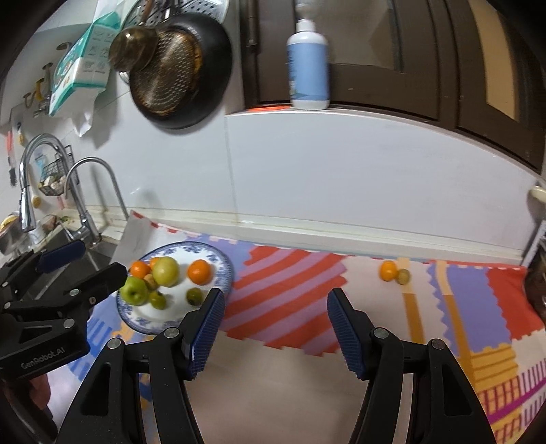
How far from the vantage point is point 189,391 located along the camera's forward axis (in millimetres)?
183

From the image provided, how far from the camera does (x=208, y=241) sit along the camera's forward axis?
0.413 meters

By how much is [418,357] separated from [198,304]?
290mm

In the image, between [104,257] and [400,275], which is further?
[104,257]

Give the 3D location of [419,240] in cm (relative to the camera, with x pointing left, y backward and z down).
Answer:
(-26.4, -32.3, 1.0)

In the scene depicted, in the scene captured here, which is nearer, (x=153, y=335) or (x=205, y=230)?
(x=153, y=335)

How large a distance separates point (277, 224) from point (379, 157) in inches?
8.47

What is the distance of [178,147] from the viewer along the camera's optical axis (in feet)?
1.138

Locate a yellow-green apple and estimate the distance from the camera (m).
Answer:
[165, 270], 0.308 m

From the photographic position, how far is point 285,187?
345 millimetres

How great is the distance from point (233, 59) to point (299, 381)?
0.447m

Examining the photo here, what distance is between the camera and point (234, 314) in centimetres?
28.3

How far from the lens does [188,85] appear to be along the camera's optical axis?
235 mm

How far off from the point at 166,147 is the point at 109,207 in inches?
14.23

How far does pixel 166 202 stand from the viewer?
435 millimetres

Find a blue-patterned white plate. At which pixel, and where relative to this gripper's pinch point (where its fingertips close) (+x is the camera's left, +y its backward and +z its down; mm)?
(224, 264), offset (91, -225, 15)

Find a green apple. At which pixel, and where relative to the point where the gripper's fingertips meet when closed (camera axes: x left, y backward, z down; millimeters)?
(133, 290), offset (227, -141, 52)

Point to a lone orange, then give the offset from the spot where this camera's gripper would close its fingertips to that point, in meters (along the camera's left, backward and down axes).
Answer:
(387, 270), offset (-0.181, -0.177, 0.022)

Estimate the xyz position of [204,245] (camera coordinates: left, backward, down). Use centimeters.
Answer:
(14.1, -40.2, 2.1)

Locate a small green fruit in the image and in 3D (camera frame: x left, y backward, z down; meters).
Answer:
[404, 276], at (-0.210, -0.295, 0.067)

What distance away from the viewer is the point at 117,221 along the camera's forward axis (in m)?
0.514

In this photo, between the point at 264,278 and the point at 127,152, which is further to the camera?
the point at 127,152
